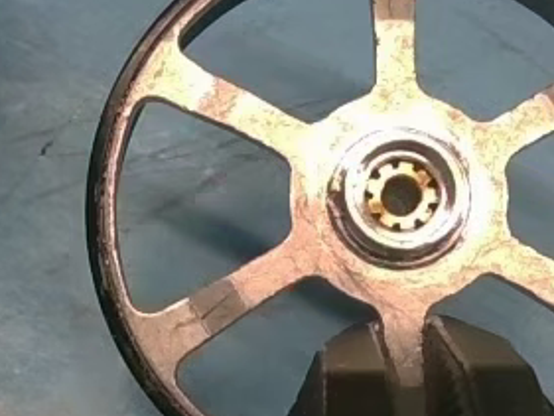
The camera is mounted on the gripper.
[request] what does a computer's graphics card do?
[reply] it handles the work of drawing images and video for the screen.
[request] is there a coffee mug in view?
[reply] no, there's no mug anywhere in the picture.
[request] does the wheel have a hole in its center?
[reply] yes, there's a hole right in the middle of its hub.
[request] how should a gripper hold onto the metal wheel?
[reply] close the jaws firmly on either side of one spoke so the wheel doesn't twist or slip.
[request] I'd like the distance from the camera to the surface at (8, 146). I need it in mm.
[reply] 147 mm
